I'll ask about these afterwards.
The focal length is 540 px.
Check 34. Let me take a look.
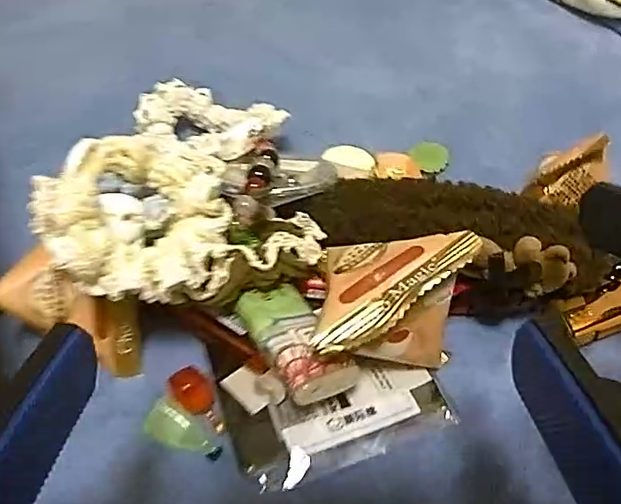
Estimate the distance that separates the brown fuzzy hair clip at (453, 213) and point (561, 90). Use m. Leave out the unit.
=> 0.18
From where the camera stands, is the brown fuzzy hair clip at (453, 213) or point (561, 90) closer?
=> brown fuzzy hair clip at (453, 213)
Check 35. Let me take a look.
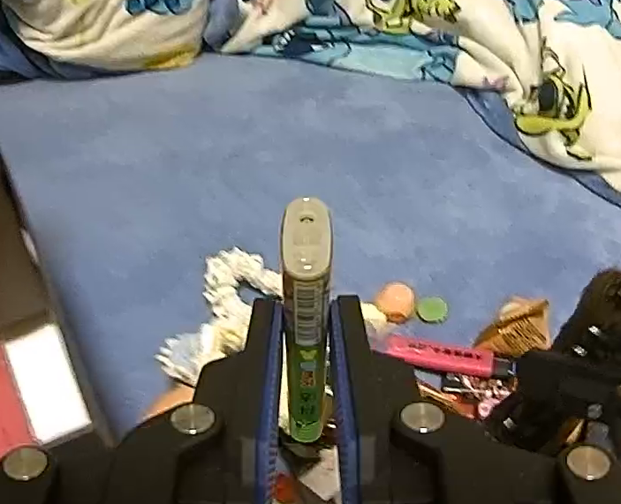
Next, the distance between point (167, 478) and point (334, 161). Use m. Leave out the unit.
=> 0.43
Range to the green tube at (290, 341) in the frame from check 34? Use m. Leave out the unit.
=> 0.16
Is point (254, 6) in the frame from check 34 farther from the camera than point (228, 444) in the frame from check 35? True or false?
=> True
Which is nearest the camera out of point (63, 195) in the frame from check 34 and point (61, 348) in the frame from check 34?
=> point (61, 348) in the frame from check 34
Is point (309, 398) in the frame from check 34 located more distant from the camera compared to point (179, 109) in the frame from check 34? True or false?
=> False
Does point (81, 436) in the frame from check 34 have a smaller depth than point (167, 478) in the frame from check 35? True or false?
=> False
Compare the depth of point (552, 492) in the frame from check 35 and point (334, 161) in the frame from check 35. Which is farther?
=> point (334, 161) in the frame from check 35
